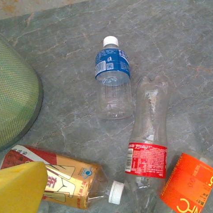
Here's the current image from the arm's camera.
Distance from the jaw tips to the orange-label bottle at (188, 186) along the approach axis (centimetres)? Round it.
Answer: About 9 centimetres, forward only.
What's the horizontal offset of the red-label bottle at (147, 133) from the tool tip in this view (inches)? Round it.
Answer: Looks like 1 inch to the right.
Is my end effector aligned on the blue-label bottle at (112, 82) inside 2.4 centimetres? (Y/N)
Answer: N.
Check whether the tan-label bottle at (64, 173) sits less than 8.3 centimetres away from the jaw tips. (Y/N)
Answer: N.
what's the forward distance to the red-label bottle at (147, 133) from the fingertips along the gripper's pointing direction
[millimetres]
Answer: Roughly 147 millimetres.
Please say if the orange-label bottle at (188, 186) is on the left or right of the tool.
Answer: I'm going with right.
